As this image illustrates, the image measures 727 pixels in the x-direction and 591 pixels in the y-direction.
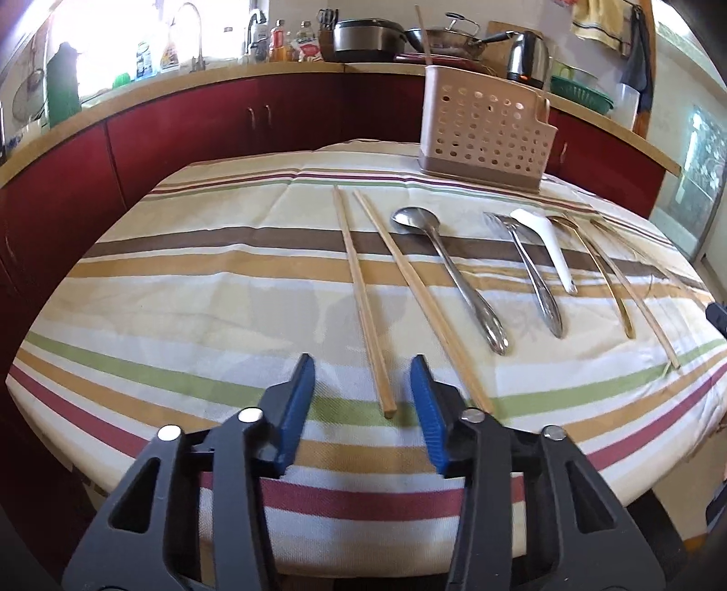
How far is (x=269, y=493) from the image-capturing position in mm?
83

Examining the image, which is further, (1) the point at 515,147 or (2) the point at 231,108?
(2) the point at 231,108

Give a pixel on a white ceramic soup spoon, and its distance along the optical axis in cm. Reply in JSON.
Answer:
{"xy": [550, 246], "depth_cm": 20.1}

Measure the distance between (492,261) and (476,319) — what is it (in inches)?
2.59

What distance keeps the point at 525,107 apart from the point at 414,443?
0.366 m

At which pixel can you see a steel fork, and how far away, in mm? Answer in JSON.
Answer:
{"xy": [532, 268], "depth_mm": 184}

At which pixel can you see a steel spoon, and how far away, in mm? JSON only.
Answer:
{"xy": [456, 276], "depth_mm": 177}

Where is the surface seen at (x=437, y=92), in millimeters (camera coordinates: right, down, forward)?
(85, -231, 254)

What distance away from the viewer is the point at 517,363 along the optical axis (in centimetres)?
13.1

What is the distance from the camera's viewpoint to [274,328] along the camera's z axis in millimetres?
144

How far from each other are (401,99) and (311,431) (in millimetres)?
931

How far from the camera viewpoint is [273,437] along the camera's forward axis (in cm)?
7.0

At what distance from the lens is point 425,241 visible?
8.22 inches

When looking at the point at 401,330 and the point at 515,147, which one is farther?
the point at 515,147

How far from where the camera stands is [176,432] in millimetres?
61

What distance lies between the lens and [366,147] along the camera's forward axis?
474mm

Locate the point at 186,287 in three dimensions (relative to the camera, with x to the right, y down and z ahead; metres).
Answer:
(-0.121, -0.004, 0.164)

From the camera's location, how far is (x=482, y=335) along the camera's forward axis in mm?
145

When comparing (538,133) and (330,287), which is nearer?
(330,287)

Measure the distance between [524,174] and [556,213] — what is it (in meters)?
0.070
